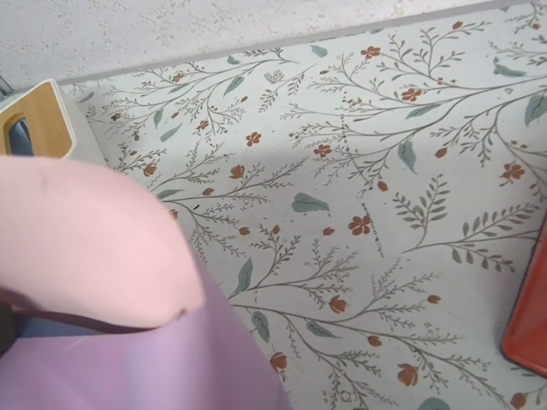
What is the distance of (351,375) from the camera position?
8.30 inches

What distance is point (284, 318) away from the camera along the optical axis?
0.242 m

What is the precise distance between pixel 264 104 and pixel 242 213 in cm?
13.0

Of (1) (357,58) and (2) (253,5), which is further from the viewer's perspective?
(2) (253,5)

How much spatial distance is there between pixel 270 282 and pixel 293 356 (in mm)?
54

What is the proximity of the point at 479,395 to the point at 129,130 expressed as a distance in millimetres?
413

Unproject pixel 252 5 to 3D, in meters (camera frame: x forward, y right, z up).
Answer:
(0.455, -0.029, 0.231)

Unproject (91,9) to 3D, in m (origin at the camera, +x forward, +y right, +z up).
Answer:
(0.493, -0.258, 0.255)

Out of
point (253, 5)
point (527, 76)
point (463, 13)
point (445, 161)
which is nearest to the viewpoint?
point (445, 161)

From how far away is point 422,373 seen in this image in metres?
0.202

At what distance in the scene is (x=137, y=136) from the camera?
0.412 meters

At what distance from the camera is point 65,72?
0.590m

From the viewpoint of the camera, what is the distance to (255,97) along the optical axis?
391 millimetres

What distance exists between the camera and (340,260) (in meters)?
0.256

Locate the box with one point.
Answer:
(53, 328)

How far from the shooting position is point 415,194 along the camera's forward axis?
270 millimetres

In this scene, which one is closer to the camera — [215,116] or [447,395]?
[447,395]

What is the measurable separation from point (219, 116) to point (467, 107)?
0.234 metres
